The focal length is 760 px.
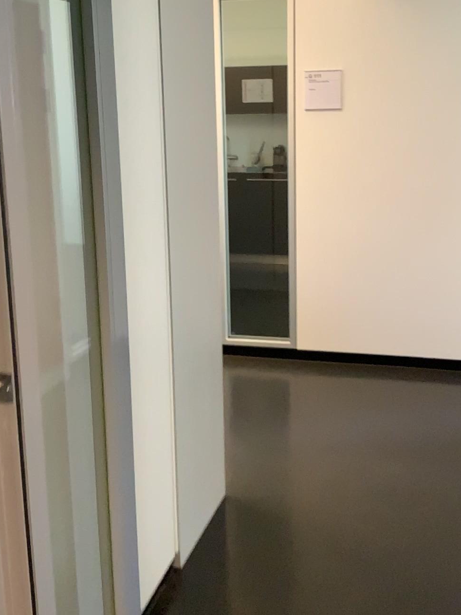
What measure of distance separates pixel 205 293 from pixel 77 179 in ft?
3.24

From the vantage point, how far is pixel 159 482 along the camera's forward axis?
92.9 inches

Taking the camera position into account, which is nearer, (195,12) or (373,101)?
(195,12)

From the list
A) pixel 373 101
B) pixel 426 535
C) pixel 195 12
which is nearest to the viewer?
pixel 195 12

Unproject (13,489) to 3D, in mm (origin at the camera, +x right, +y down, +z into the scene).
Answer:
(-395, 330, 1438)

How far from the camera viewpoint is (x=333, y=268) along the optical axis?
442cm

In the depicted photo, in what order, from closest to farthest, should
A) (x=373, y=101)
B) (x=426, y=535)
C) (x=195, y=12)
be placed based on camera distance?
(x=195, y=12)
(x=426, y=535)
(x=373, y=101)

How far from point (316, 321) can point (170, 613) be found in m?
2.40

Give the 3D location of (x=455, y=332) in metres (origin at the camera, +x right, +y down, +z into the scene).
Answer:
(1.29, 0.15, 4.33)

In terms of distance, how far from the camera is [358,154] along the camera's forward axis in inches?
165

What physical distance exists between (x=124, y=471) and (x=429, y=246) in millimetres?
2876

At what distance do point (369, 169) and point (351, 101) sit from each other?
0.39 meters

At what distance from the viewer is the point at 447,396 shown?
404cm

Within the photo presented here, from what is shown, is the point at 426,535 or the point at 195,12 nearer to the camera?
the point at 195,12

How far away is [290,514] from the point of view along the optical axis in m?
2.91

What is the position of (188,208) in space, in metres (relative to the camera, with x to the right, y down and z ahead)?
(-0.14, -0.34, 2.54)

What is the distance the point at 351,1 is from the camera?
3.99 m

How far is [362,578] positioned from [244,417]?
54.0 inches

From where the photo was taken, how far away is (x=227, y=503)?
3.02m

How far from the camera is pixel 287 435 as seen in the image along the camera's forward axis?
358 centimetres

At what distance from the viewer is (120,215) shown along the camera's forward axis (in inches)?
67.1

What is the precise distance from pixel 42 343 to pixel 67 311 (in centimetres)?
12
